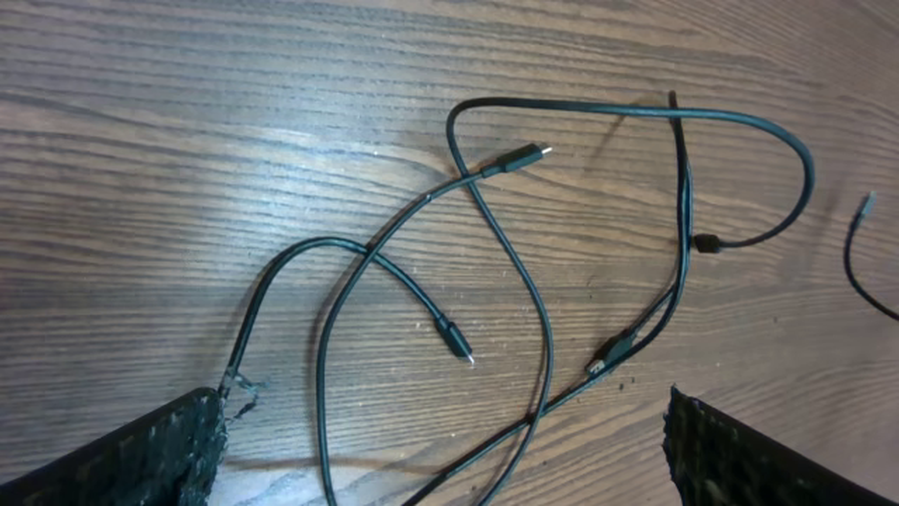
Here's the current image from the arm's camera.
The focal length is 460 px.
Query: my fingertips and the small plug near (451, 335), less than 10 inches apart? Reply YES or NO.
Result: YES.
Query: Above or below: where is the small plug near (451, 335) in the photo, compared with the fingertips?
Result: Above.
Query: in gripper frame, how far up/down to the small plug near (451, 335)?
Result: 3.3 inches down.
